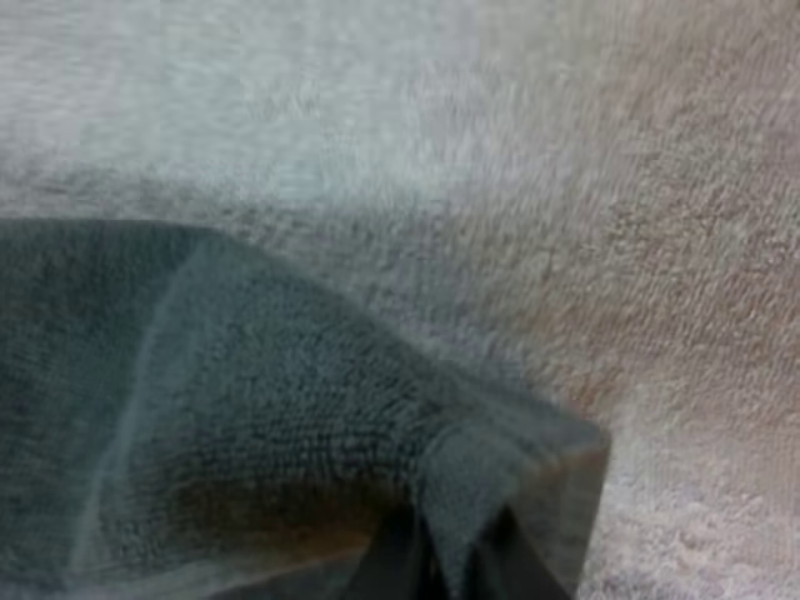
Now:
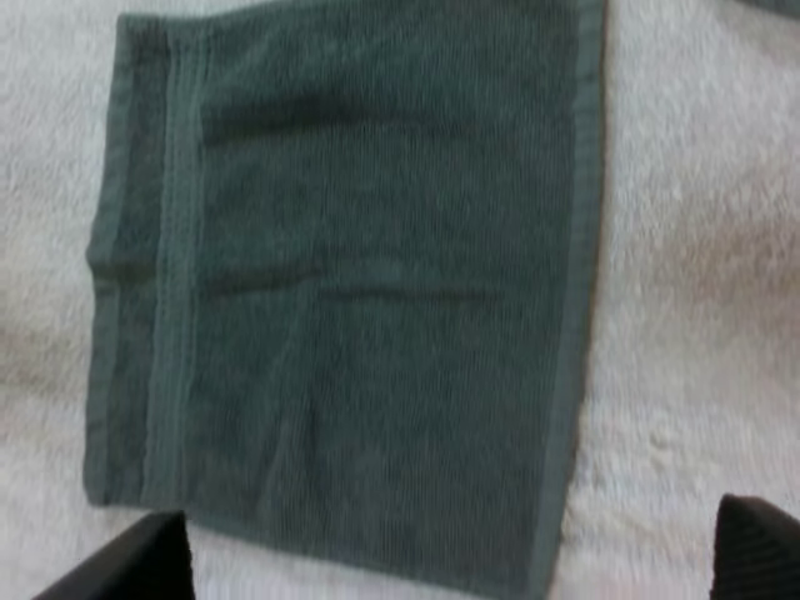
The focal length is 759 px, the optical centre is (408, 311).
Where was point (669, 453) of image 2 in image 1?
[699, 554]
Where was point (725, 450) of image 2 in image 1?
[766, 555]
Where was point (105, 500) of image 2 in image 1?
out of view
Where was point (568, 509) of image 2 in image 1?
out of view
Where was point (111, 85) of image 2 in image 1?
out of view
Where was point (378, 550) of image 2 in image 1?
out of view
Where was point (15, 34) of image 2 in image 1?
out of view
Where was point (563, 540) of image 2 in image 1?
out of view
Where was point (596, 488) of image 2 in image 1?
[606, 591]
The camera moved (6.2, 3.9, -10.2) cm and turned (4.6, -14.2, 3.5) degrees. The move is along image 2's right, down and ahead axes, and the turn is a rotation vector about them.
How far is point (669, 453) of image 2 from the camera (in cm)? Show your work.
Same point in image 1: (699, 554)
Lens distortion: small
Without the rotation = (699, 554) rotated by (-4.6, 14.2, -3.5) degrees = (978, 637)
Parallax in x = 978 - 669 = 309 px
Pixels from centre = 978 - 408 = 570 px
Depth = (focal length * move right - pixels from centre * move ahead) / parallax = (759 * 6.2 - 570 * (-10.2)) / 309 = (4705.8 - (-5814)) / 309 = 10519.8 / 309 = 34.0 cm
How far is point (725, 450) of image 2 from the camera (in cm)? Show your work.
Same point in image 1: (766, 555)
Lens distortion: small
Without the rotation = (766, 555) rotated by (-4.6, 14.2, -3.5) degrees = (1071, 641)
Parallax in x = 1071 - 725 = 346 px
Pixels from centre = 1071 - 408 = 663 px
Depth = (focal length * move right - pixels from centre * move ahead) / parallax = (759 * 6.2 - 663 * (-10.2)) / 346 = (4705.8 - (-6762.6)) / 346 = 11468.4 / 346 = 33.1 cm
